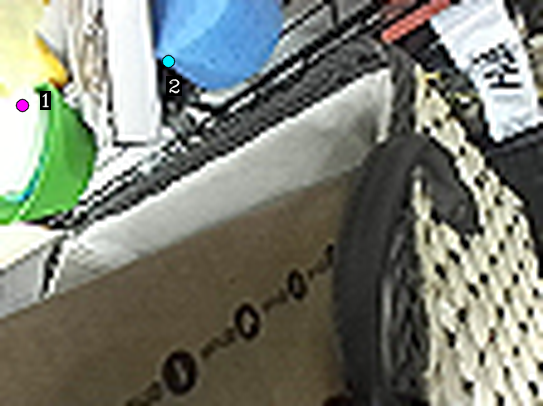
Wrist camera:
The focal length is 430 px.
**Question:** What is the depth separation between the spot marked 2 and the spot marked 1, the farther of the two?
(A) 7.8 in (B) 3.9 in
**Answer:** A

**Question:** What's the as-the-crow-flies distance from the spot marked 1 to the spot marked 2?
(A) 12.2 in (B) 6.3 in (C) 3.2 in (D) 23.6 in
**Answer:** A

